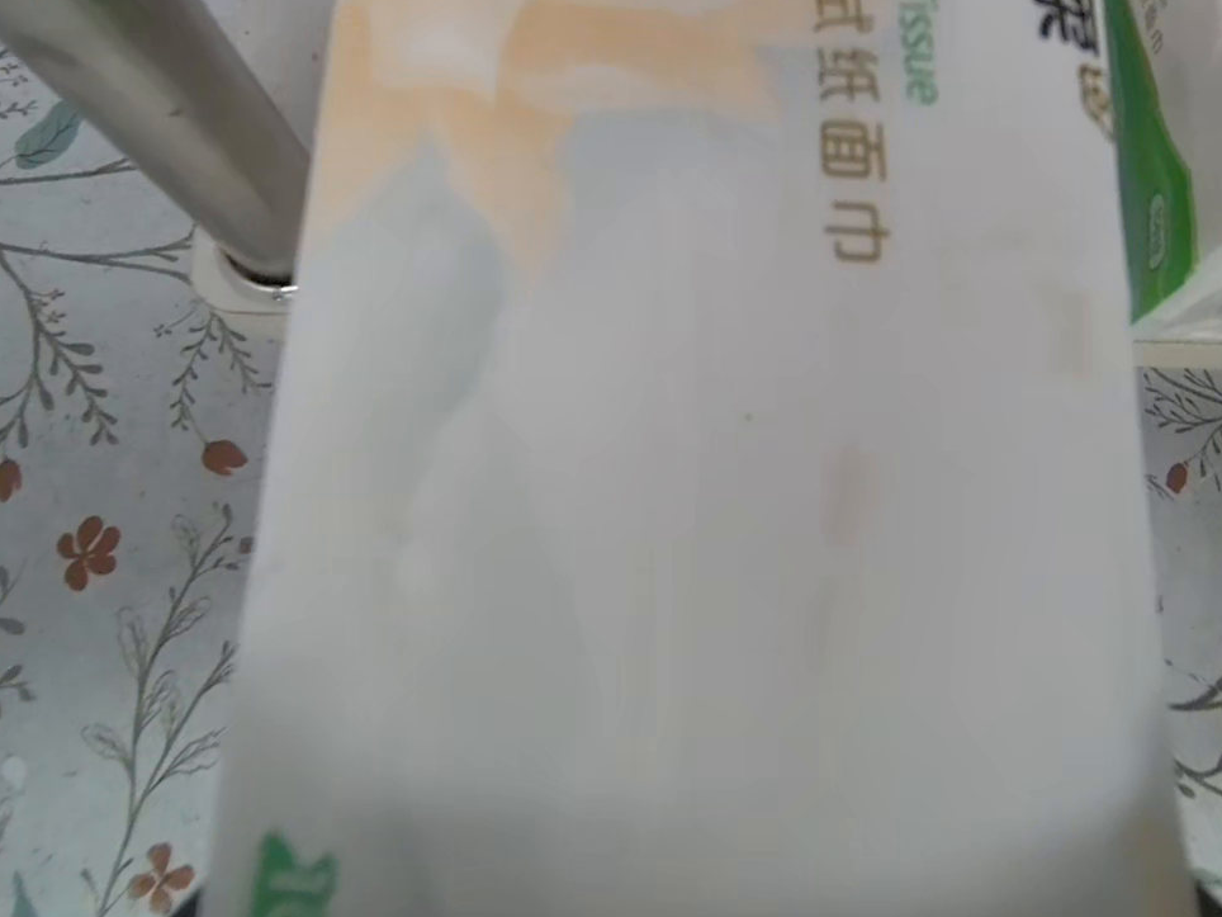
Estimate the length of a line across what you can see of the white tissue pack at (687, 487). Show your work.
True size ≈ 7.1 cm
Opposite edges: (264, 487), (1142, 487)
Size in the image = 1142 − 264 = 878 px
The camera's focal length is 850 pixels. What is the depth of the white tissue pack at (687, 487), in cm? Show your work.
Distance = focal length × true size ÷ size in the image = 850 × 7.1 ÷ 878 = 6.9 cm
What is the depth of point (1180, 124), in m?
0.167
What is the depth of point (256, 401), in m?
0.236
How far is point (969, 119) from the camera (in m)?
0.081
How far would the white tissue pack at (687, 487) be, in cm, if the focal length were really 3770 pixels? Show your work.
Distance = focal length × true size ÷ size in the image = 3770 × 7.1 ÷ 878 = 30.5 cm
